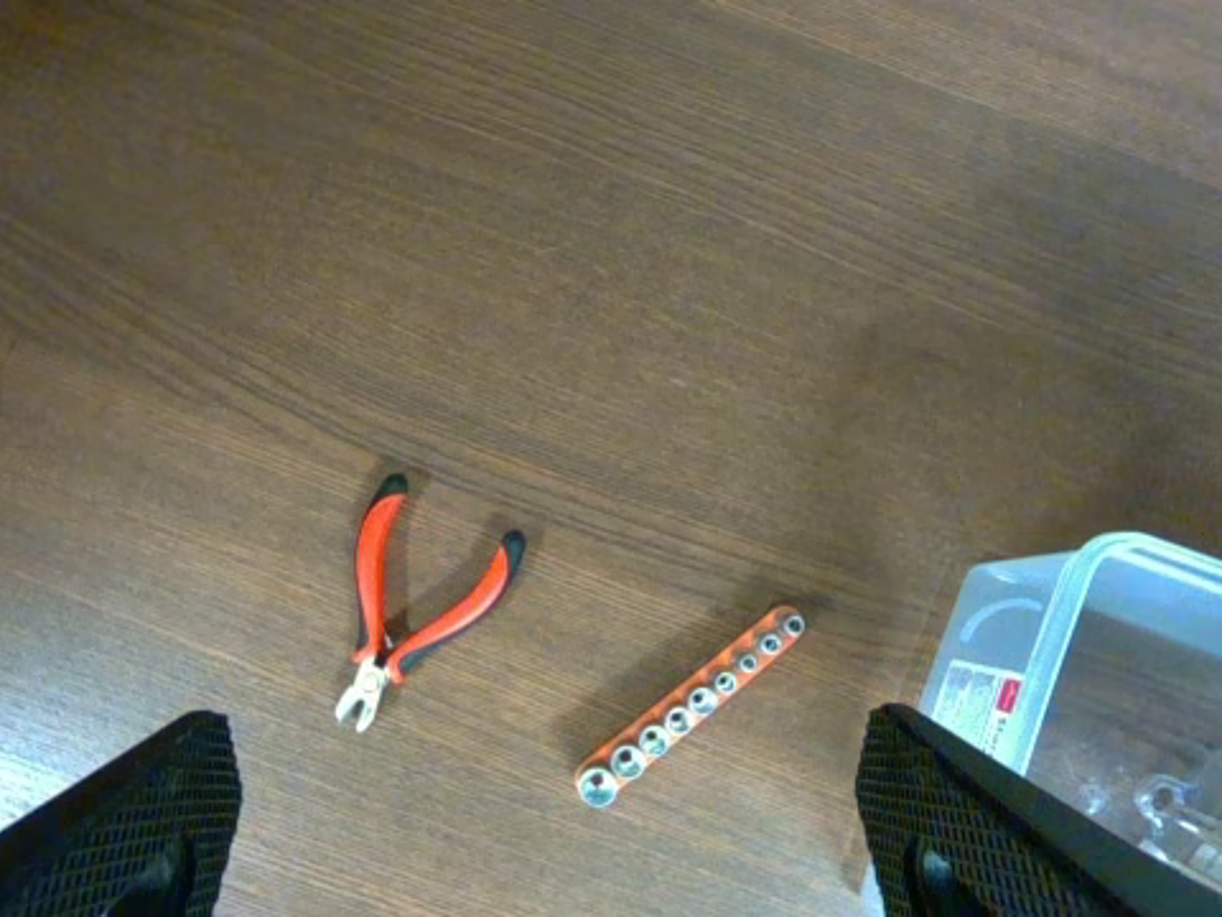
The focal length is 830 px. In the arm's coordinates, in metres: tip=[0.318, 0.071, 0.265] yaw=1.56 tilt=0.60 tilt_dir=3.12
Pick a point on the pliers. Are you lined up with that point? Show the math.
Pliers: at (385, 661)
Spot straight below the gripper: (547, 625)
Offset right in the picture ~ -0.070 m
Offset up in the picture ~ -0.016 m
Picture right, in the arm's axes = (cos(yaw), sin(yaw)) = (cos(1.56), sin(1.56)) = (0.011, 1.000)
Picture up, in the arm's axes = (-sin(yaw), cos(yaw)) = (-1.000, 0.011)
Move = offset right * picture right + offset up * picture up = -0.070 * (0.011, 1.000) + (-0.016) * (-1.000, 0.011) = (0.015, -0.070) m
New position = tip + move = (0.318, 0.071) + (0.015, -0.070) = (0.333, 0.001) m
Length of the move = sqrt(0.015**2 + (-0.070)**2) = 0.072 m
Lined up (within 0.02 m)? 0.072 >= 0.02, so no
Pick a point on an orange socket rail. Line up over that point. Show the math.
Orange socket rail: at (622, 760)
Spot straight below the gripper: (547, 625)
Offset right in the picture ~ 0.033 m
Offset up in the picture ~ -0.058 m
Picture right, in the arm's axes = (cos(yaw), sin(yaw)) = (cos(1.56), sin(1.56)) = (0.011, 1.000)
Picture up, in the arm's axes = (-sin(yaw), cos(yaw)) = (-1.000, 0.011)
Move = offset right * picture right + offset up * picture up = 0.033 * (0.011, 1.000) + (-0.058) * (-1.000, 0.011) = (0.058, 0.032) m
New position = tip + move = (0.318, 0.071) + (0.058, 0.032) = (0.376, 0.103) m
Length of the move = sqrt(0.058**2 + 0.032**2) = 0.066 m
Lined up before the move (within 0.02 m)? 0.066 >= 0.02, so no
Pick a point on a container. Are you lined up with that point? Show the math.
Container: at (1139, 661)
Spot straight below the gripper: (547, 625)
Offset right in the picture ~ 0.267 m
Offset up in the picture ~ -0.015 m
Picture right, in the arm's axes = (cos(yaw), sin(yaw)) = (cos(1.56), sin(1.56)) = (0.011, 1.000)
Picture up, in the arm's axes = (-sin(yaw), cos(yaw)) = (-1.000, 0.011)
Move = offset right * picture right + offset up * picture up = 0.267 * (0.011, 1.000) + (-0.015) * (-1.000, 0.011) = (0.018, 0.267) m
New position = tip + move = (0.318, 0.071) + (0.018, 0.267) = (0.336, 0.338) m
Length of the move = sqrt(0.018**2 + 0.267**2) = 0.268 m
Lined up (within 0.02 m)? 0.268 >= 0.02, so no
